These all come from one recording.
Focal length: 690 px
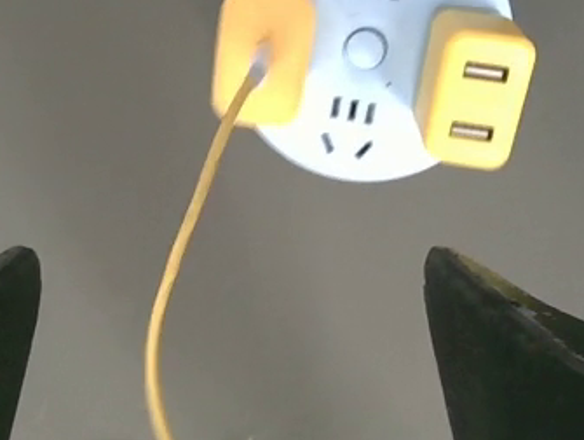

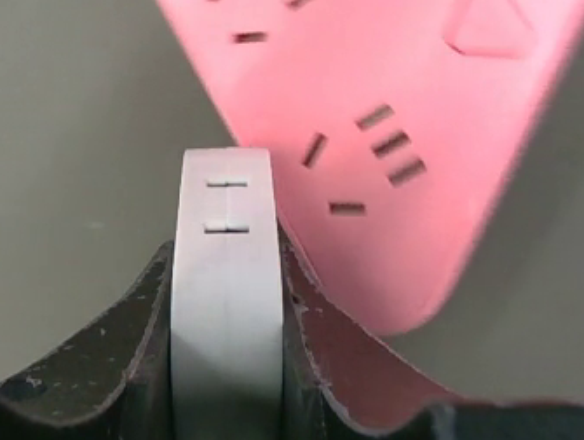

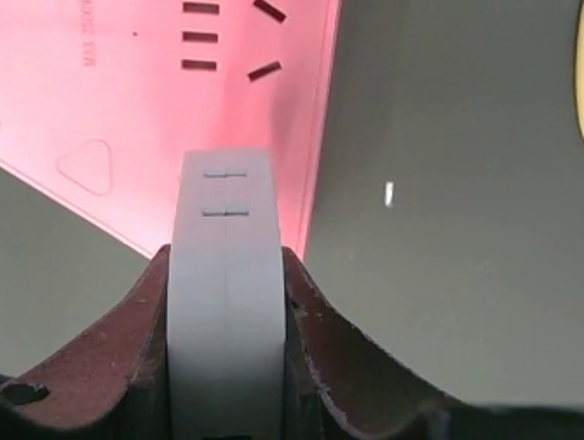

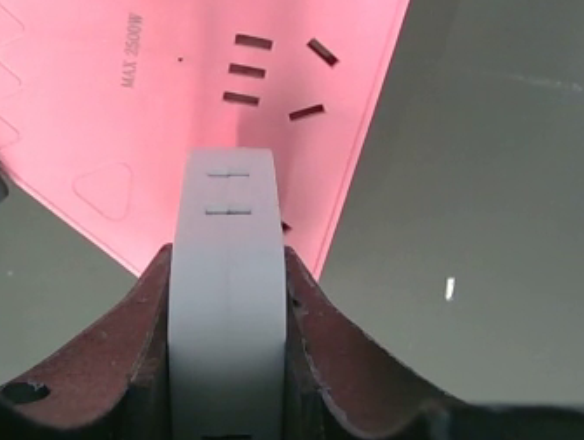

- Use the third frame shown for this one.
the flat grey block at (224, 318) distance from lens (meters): 0.098
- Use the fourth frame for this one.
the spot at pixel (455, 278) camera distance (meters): 0.199
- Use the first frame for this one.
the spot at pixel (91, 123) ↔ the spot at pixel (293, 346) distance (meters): 0.141
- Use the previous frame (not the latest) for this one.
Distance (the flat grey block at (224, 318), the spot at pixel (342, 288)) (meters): 0.121
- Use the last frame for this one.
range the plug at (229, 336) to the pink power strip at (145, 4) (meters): 0.069
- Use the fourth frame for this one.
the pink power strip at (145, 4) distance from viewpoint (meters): 0.128
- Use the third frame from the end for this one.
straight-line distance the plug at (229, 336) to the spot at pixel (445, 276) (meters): 0.054
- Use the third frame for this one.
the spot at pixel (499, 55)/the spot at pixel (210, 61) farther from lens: spot at pixel (499, 55)
